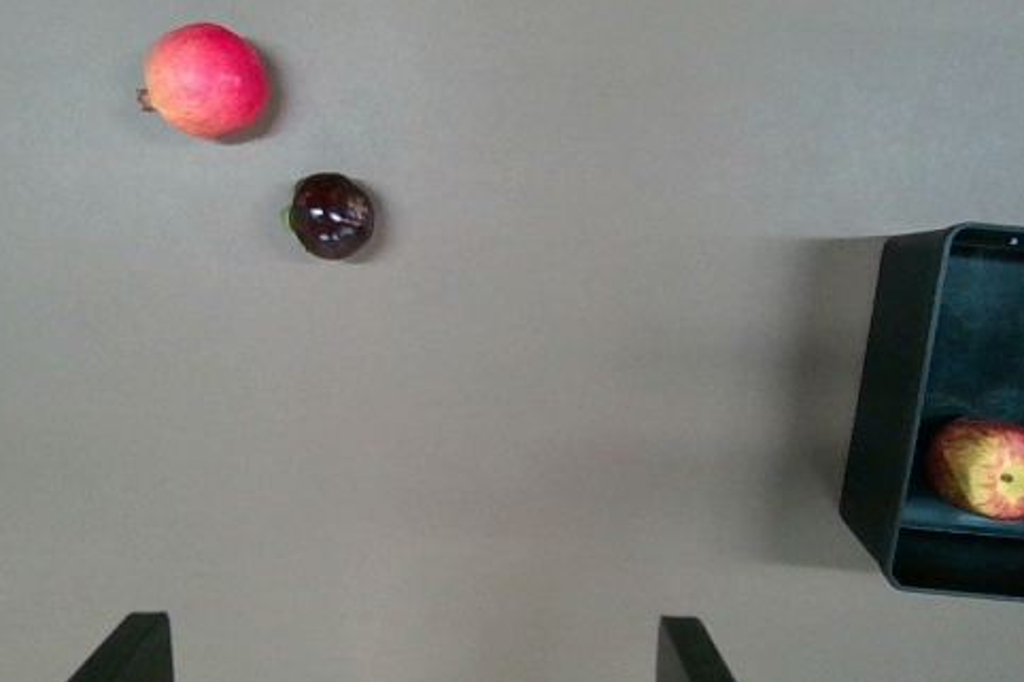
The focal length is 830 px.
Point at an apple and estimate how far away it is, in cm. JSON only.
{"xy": [993, 468], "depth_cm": 56.6}
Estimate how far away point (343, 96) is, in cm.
60.4
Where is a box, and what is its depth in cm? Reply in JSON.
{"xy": [886, 385], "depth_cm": 56.6}
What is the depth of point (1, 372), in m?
0.646
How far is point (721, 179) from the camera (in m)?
0.602
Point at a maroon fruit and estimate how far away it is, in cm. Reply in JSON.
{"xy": [332, 215], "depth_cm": 56.7}
